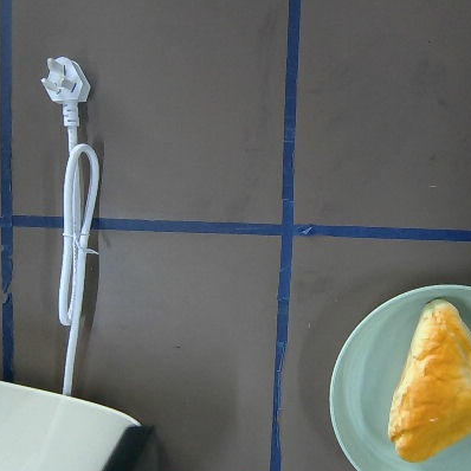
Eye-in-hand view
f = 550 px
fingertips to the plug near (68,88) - 393 millimetres.
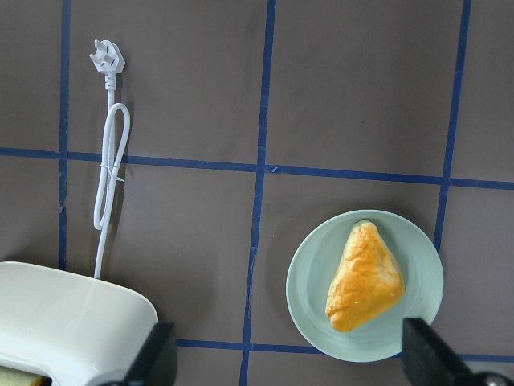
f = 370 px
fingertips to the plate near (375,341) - 385 millimetres.
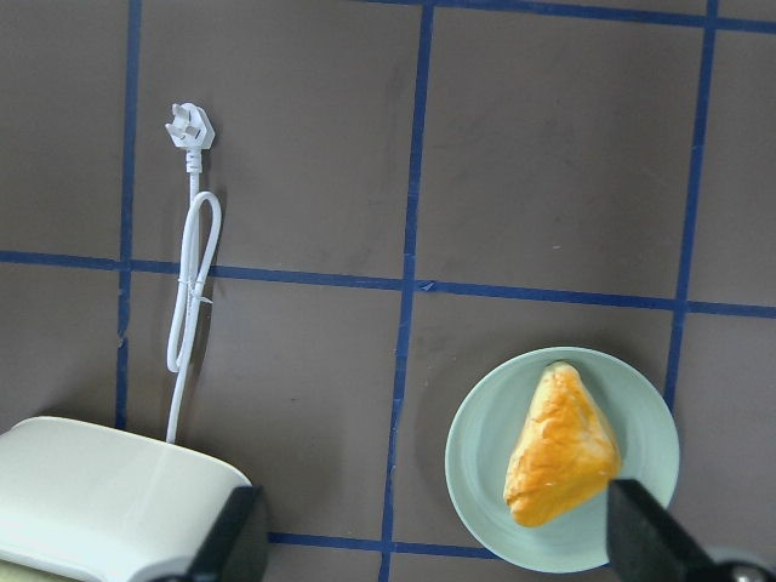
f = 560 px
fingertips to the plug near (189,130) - 395 millimetres.
